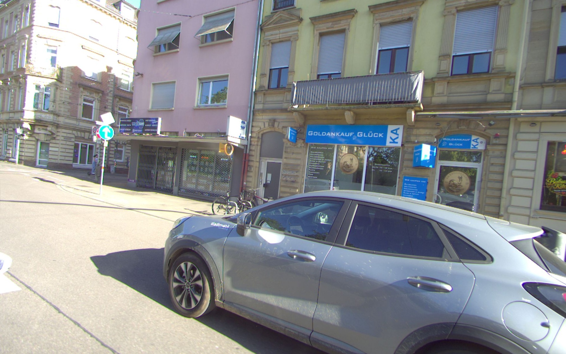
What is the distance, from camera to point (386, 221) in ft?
8.02

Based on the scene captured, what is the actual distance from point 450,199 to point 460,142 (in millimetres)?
1831

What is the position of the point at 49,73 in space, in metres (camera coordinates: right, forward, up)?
(-20.61, 25.58, 9.43)

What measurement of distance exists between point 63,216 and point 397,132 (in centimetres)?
1018

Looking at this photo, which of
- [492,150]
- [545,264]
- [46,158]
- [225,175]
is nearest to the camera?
[545,264]

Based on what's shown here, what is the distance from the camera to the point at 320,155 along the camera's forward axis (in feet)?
45.4

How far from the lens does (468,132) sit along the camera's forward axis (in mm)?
9137

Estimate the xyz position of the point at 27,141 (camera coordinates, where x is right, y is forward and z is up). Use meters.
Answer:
(-23.20, 26.30, 3.80)

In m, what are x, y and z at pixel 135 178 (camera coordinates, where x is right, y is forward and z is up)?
(-9.18, 17.91, 0.42)

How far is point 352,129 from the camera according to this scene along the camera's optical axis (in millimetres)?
10856

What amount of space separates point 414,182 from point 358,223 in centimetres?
827

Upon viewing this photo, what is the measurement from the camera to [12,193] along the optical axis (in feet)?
32.8

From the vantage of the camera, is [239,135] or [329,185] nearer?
[329,185]

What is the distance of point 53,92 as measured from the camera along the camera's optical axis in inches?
1015

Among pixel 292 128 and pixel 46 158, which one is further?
pixel 46 158

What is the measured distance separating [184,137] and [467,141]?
42.6 feet

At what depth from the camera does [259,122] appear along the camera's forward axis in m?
13.0

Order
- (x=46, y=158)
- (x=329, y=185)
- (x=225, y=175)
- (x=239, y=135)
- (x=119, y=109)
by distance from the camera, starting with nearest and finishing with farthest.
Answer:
(x=329, y=185) < (x=239, y=135) < (x=225, y=175) < (x=46, y=158) < (x=119, y=109)

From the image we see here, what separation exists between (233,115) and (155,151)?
6194 millimetres

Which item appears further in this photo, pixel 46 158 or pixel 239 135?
pixel 46 158

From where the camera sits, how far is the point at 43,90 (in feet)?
84.5

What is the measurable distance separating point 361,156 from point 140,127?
11.6 m

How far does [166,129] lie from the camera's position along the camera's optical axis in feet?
54.0
